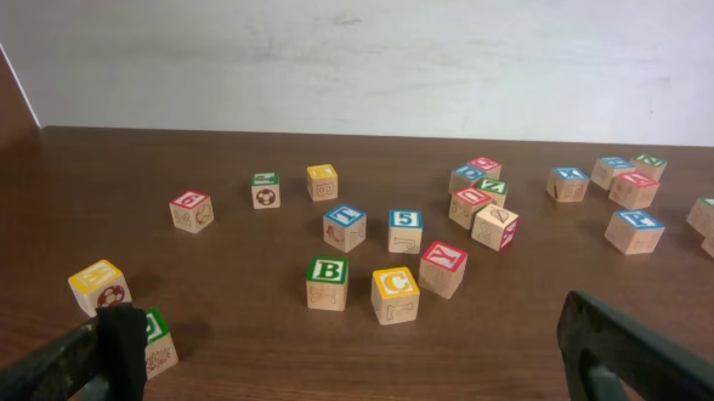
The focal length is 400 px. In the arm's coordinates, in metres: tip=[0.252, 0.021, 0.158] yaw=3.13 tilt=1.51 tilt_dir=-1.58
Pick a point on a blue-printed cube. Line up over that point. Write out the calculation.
Blue-printed cube: at (635, 230)
Going straight down, the gripper lands: below the image
Gap right in the image ≈ 0.276 m
Gap up in the image ≈ 0.231 m
Image right, in the arm's axes = (cos(yaw), sin(yaw)) = (cos(3.13), sin(3.13)) = (-1.000, 0.012)
Image up, in the arm's axes = (-sin(yaw), cos(yaw)) = (-0.012, -1.000)
Move = gap right · image right + gap up · image up = 0.276 · (-1.000, 0.012) + 0.231 · (-0.012, -1.000) = (-0.279, -0.228) m
New position = tip + move = (0.252, 0.021) + (-0.279, -0.228) = (-0.027, -0.207) m
Distance to move = √((-0.279)² + (-0.228)²) = 0.360 m
Lined up before moving (within 0.02 m)? 0.360 ≥ 0.02, so no
